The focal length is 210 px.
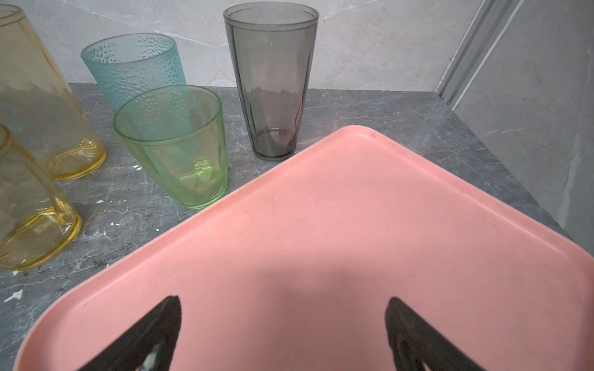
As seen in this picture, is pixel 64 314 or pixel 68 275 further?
pixel 68 275

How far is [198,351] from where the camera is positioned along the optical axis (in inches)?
5.59

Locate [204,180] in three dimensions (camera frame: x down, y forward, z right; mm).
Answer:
(-4, 187, -86)

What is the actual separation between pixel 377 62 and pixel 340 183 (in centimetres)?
27.9

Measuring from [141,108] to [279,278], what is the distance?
0.609ft

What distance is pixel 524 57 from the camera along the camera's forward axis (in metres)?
0.33

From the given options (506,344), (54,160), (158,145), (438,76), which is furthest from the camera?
(438,76)

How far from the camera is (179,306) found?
88mm

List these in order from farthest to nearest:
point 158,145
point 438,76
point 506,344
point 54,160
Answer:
point 438,76 > point 54,160 > point 506,344 > point 158,145

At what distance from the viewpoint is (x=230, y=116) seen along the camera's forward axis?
0.33m

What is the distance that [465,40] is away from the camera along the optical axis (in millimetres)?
384

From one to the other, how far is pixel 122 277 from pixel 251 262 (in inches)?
4.23

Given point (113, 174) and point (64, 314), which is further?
point (113, 174)

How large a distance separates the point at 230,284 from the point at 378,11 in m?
0.43

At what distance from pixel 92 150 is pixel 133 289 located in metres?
0.18

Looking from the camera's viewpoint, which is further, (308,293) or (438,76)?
(438,76)

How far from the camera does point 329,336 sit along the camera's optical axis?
15.5cm

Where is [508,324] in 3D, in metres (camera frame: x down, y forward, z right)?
(0.099, 0.171, 0.161)

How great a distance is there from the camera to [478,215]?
237mm

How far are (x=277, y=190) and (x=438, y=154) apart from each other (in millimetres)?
229

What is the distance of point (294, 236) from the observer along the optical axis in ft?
0.67

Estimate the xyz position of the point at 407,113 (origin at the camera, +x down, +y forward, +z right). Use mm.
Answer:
(-112, 365, 183)

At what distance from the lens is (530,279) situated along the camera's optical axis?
19.6 centimetres
